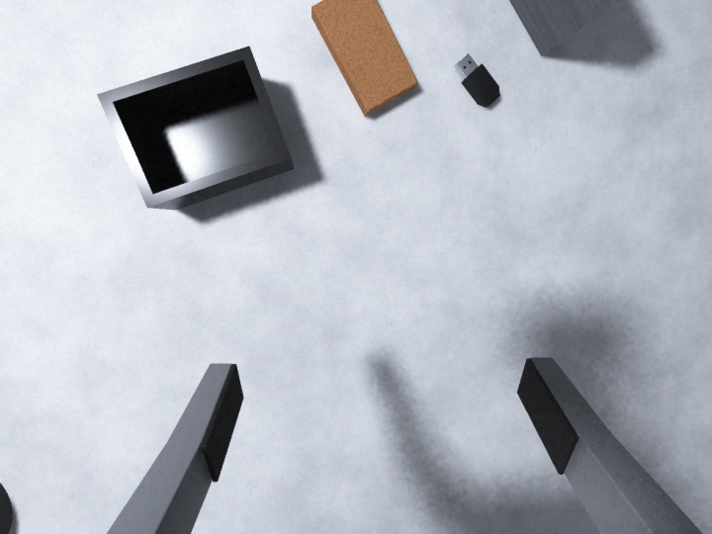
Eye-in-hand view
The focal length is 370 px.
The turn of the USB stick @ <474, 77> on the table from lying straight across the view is 47 degrees.
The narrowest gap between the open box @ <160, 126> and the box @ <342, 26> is 2.0 inches.
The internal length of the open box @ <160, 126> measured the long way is 3.0 inches.
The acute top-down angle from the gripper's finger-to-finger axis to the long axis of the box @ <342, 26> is 61 degrees.
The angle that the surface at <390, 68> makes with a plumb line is 90 degrees.
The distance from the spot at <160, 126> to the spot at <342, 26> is 5.5 inches.
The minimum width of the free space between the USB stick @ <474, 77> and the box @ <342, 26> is 1.3 inches.
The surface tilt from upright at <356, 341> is 90 degrees.
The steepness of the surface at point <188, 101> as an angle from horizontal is 89 degrees.
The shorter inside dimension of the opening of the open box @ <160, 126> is 2.1 inches.
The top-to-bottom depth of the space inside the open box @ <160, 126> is 1.6 inches.
